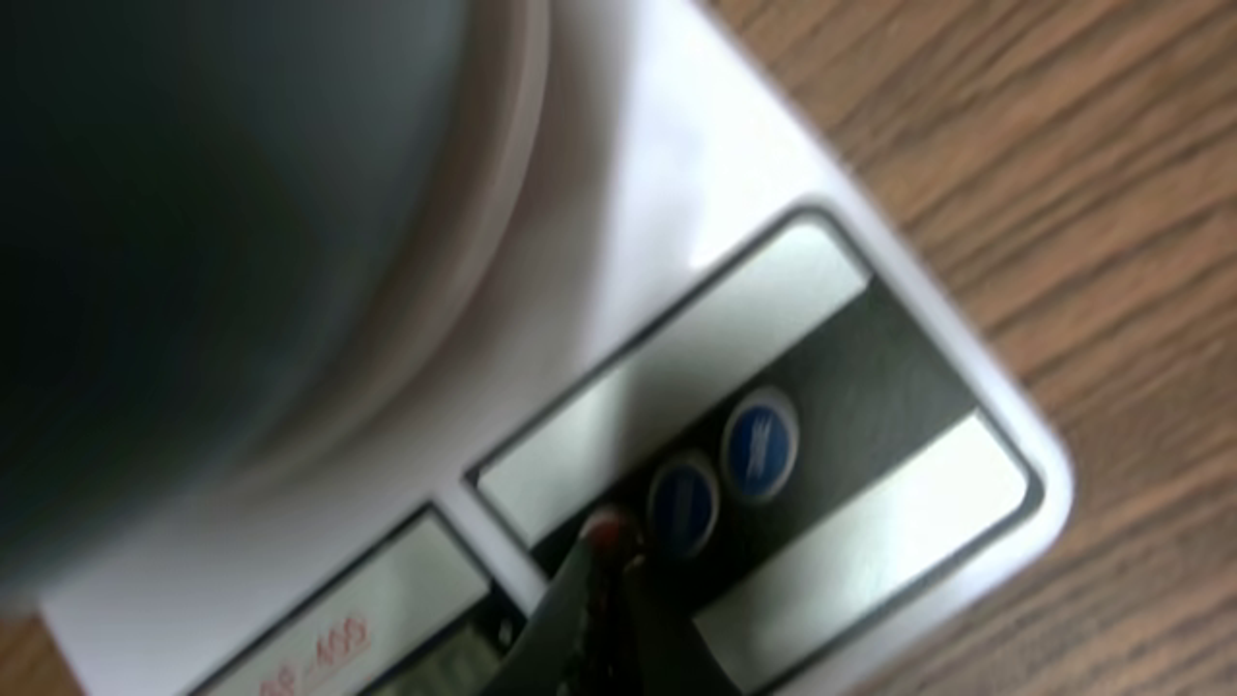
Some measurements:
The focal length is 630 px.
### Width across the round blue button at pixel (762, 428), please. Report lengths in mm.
Around 11 millimetres, I'd say.

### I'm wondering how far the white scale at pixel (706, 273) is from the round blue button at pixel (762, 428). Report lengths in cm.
approx 2.4 centimetres

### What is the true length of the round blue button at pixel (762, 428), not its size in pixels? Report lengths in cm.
1.7 centimetres end to end.

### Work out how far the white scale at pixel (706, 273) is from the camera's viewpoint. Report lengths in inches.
I'd say 3.6 inches.

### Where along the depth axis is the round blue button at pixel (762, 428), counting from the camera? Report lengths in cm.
The camera is 9.2 centimetres from the round blue button at pixel (762, 428).

